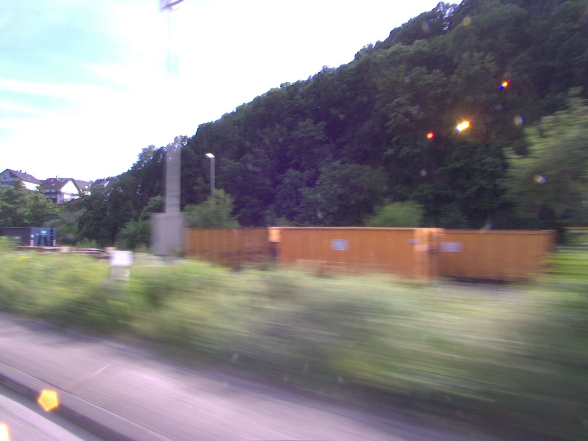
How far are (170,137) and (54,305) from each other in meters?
3.99

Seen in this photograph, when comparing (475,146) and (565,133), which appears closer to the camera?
(565,133)

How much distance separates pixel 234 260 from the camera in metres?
19.2

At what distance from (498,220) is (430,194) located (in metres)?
14.0

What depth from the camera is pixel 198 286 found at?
493cm

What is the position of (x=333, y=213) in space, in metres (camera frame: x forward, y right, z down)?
(77.65, 8.39, -1.43)

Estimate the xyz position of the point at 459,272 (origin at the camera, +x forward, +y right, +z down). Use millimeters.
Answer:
(15343, 7002, 2133)

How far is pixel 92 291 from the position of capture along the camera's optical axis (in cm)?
558

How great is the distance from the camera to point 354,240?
14942mm

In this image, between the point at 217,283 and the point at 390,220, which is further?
the point at 390,220

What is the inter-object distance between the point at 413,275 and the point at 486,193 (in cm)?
6686

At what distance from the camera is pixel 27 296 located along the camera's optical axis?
630 cm

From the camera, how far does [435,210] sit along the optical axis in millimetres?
76094

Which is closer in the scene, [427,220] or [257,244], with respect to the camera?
[257,244]

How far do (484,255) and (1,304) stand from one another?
15505mm

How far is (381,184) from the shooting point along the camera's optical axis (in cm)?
7057

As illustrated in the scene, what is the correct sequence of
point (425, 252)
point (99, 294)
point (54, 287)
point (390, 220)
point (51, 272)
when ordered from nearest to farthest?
point (99, 294) < point (54, 287) < point (51, 272) < point (425, 252) < point (390, 220)

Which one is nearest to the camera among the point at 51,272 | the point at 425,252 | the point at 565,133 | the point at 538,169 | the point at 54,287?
the point at 54,287

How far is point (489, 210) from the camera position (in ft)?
238

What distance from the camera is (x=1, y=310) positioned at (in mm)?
6370

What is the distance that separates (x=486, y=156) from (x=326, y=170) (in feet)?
104

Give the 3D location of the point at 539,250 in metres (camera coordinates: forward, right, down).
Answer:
(13.68, 9.21, 1.08)

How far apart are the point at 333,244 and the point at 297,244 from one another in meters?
1.92
